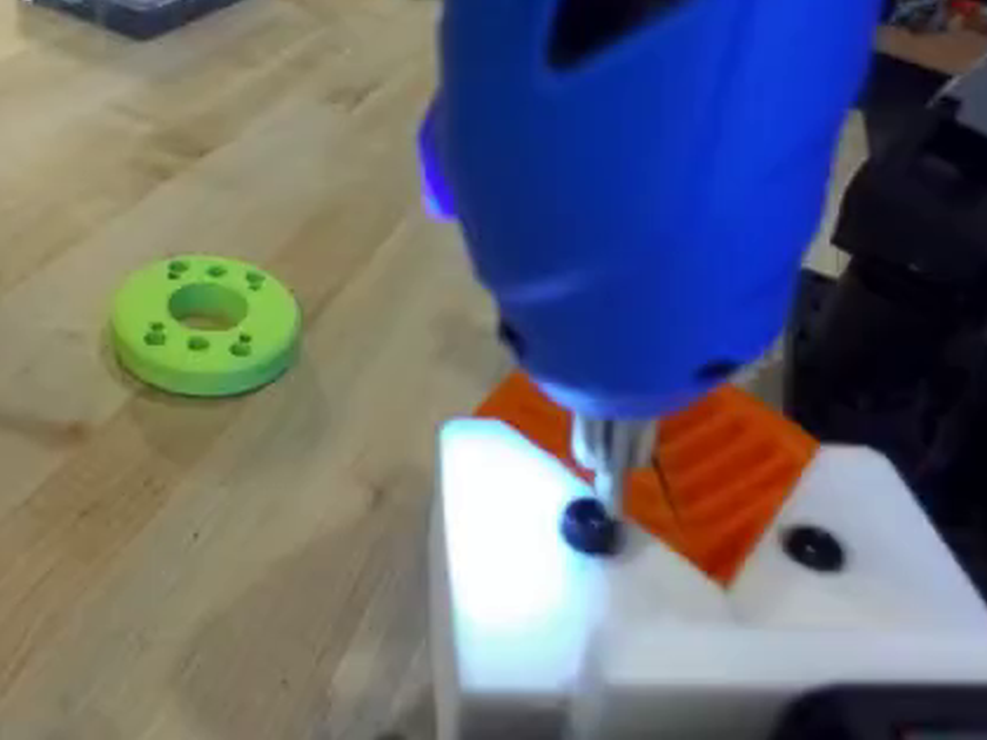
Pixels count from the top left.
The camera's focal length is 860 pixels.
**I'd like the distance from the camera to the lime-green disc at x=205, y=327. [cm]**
Approximately 42.1 cm

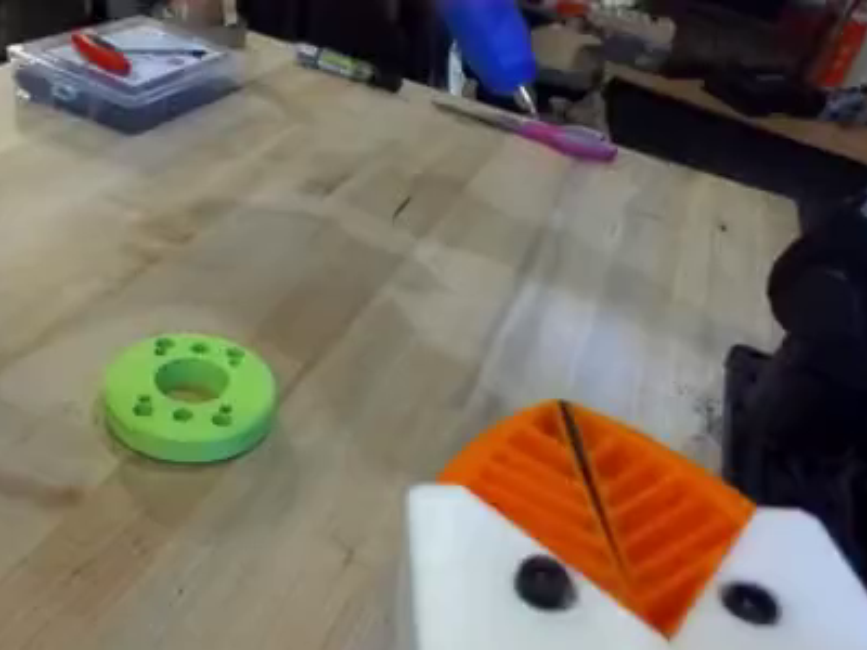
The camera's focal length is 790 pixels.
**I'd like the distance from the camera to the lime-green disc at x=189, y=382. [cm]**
Approximately 42.5 cm

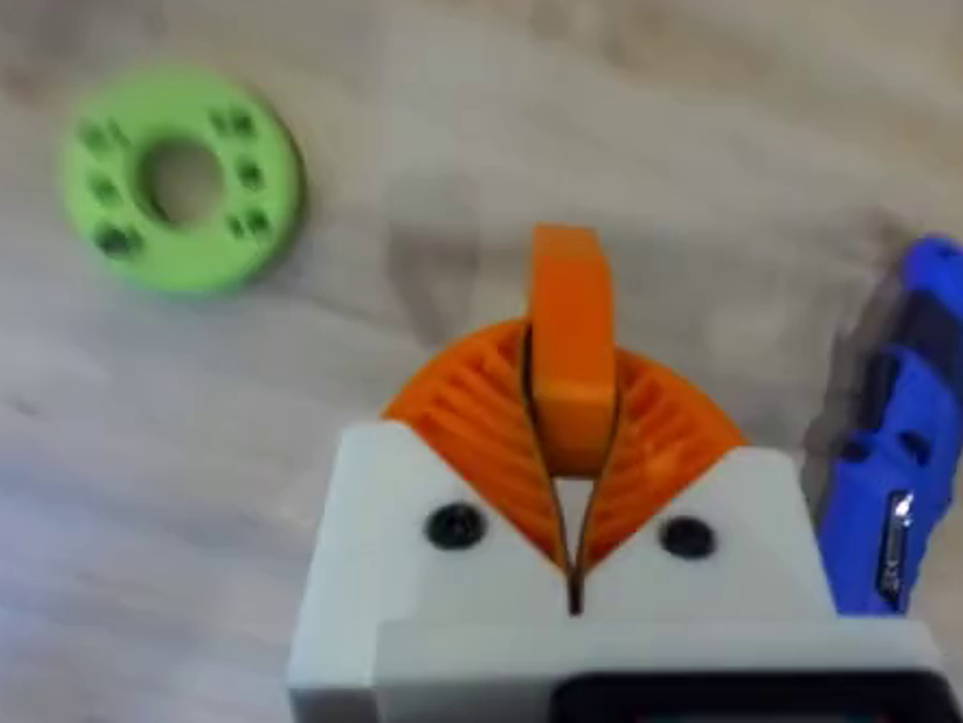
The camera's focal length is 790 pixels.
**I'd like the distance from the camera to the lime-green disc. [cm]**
Approximately 31.2 cm

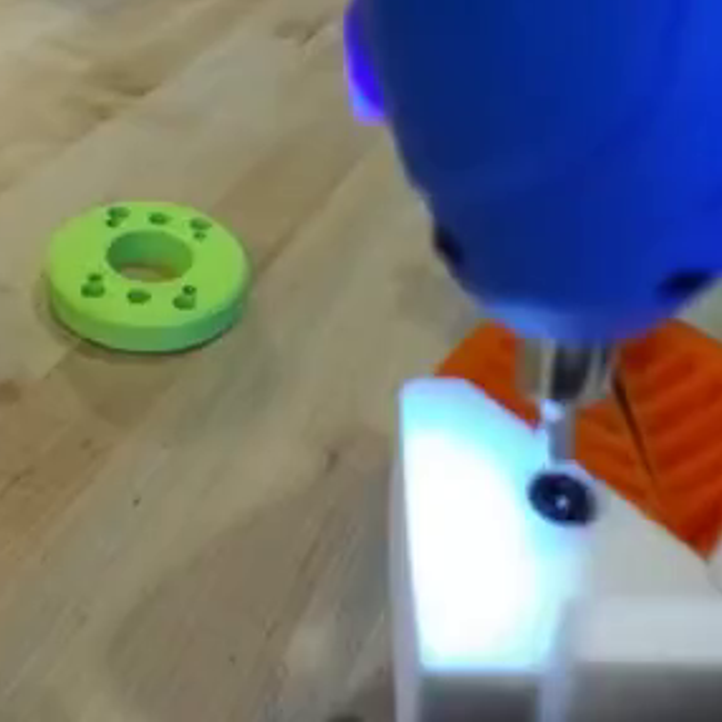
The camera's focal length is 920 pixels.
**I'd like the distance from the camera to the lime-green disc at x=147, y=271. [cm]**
Approximately 42.6 cm

